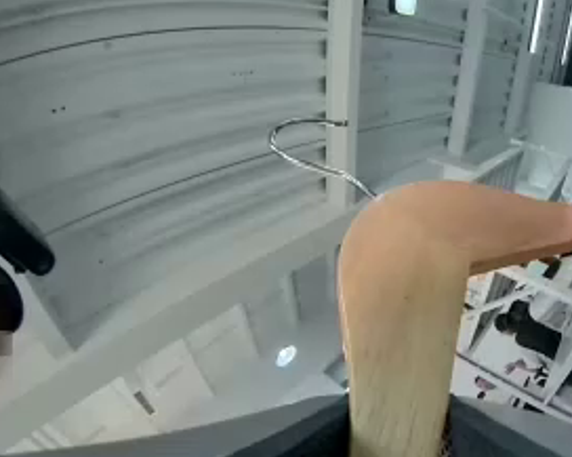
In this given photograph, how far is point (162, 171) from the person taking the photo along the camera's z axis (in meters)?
1.679

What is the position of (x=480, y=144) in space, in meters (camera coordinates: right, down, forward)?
(2.462, -1.149, 3.542)

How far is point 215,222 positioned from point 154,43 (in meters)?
1.001

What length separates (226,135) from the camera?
1794 mm

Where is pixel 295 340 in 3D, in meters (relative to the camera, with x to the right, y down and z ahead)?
(0.077, 1.429, 4.072)

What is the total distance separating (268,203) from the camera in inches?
84.65

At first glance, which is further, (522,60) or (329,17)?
(522,60)

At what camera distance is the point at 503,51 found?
306.3 cm

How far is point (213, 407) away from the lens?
3.867 metres

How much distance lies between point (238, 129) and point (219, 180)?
300mm

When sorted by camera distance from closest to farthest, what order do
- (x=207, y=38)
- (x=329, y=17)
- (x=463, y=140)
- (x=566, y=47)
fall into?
(x=207, y=38) < (x=329, y=17) < (x=463, y=140) < (x=566, y=47)

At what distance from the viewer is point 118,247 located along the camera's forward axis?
5.572 feet

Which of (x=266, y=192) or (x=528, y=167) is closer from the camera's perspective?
(x=266, y=192)

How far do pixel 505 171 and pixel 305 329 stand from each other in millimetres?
3087

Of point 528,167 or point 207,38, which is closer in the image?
point 207,38

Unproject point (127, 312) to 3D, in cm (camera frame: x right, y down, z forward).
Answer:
(-87.1, 43.5, 173.9)

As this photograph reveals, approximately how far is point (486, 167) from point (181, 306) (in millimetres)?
1943

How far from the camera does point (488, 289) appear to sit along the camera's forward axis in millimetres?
1058

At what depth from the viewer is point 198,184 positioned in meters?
1.822

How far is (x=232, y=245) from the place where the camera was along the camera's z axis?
6.840ft

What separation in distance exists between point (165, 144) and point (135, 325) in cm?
90.5

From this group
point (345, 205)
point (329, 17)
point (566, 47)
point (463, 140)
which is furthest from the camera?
point (566, 47)

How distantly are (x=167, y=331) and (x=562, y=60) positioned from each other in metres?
6.396
